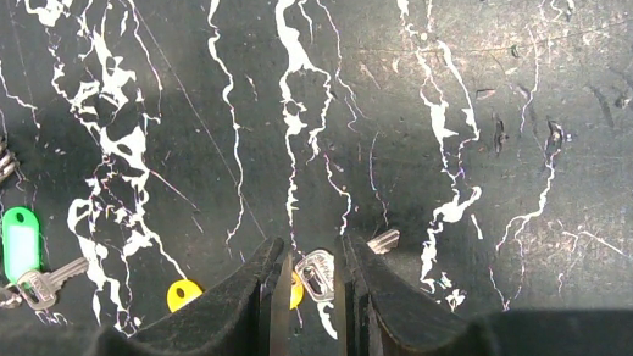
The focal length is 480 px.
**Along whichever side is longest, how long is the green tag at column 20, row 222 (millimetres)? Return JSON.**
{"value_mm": 38}

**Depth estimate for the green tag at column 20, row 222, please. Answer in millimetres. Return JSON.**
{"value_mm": 270}

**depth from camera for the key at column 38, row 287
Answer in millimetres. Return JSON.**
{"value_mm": 275}

